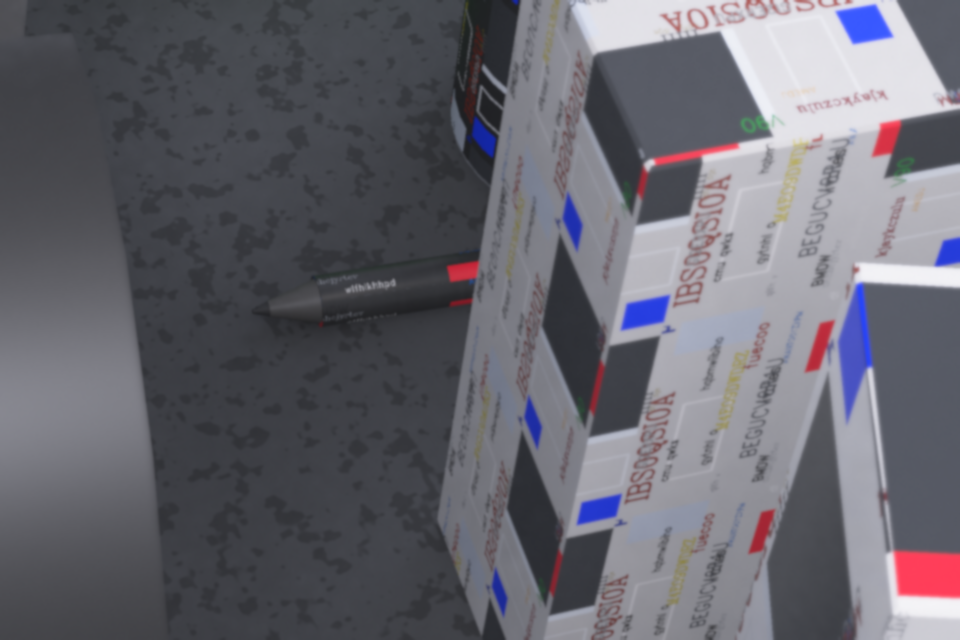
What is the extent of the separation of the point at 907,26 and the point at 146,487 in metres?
0.28

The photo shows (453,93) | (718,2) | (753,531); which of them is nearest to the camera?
(718,2)

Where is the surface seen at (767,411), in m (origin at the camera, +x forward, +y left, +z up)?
(0.597, -0.057, -0.018)

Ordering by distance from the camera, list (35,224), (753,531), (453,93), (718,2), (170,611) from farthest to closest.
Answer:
(453,93), (170,611), (753,531), (718,2), (35,224)

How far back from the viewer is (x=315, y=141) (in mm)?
780

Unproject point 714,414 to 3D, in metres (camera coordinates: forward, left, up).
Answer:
(0.591, -0.046, -0.019)

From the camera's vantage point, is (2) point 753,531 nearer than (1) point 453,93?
Yes

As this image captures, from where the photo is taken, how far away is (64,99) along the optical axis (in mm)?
313

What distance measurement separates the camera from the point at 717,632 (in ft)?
2.18

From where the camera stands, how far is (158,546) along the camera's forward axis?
0.30 meters

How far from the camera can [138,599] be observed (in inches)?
11.79

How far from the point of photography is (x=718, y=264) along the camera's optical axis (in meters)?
0.55

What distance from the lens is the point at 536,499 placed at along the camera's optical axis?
2.054 ft

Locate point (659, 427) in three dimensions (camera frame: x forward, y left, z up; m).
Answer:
(0.589, -0.035, -0.021)

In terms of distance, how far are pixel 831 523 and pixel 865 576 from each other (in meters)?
0.03

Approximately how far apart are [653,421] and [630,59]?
0.08m

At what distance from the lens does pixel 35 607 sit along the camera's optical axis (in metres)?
0.30

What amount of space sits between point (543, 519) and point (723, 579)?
0.155 feet

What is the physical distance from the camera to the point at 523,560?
2.115 ft

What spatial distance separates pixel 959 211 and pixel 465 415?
5.77 inches

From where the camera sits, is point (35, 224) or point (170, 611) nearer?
point (35, 224)

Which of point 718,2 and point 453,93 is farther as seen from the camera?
point 453,93

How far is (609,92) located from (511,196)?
0.07m
